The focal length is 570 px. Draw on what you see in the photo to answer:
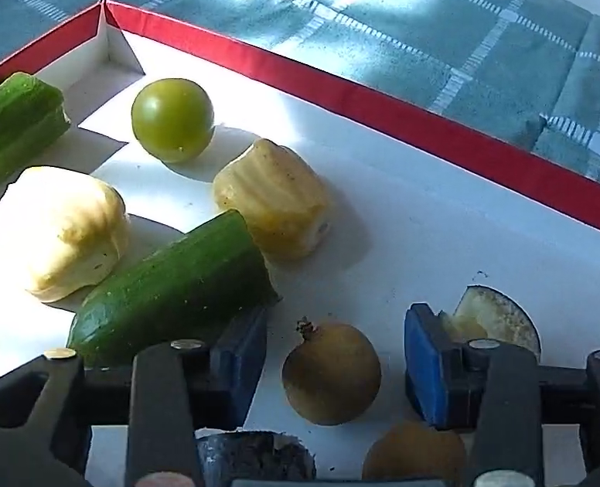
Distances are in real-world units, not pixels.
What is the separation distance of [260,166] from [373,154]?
60mm

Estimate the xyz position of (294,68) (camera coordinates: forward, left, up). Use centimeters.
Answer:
(24.4, 0.3, 7.6)

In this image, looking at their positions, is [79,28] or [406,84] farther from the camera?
[406,84]

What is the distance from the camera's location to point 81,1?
1.043 ft

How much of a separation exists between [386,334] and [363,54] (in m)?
0.18

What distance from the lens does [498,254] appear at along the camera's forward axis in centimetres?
22.4

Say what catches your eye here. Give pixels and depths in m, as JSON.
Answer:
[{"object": "red-rimmed white tray", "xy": [417, 120], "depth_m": 0.233}, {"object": "brown round fruit", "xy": [332, 373], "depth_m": 0.144}, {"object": "green tomato", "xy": [172, 120], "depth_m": 0.219}]

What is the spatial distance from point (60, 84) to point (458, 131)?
0.19 metres

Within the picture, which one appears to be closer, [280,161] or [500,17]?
[280,161]

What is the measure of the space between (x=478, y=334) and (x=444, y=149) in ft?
0.32

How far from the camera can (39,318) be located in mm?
185

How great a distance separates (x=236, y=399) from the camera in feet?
0.31

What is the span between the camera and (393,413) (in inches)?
7.12

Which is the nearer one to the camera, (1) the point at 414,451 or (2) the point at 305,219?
(1) the point at 414,451

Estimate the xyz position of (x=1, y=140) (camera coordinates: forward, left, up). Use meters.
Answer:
(0.202, 0.117, 0.037)

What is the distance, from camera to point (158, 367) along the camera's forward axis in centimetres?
9.0

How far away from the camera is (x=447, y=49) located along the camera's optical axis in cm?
32.9

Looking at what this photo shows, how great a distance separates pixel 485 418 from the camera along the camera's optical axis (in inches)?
2.89
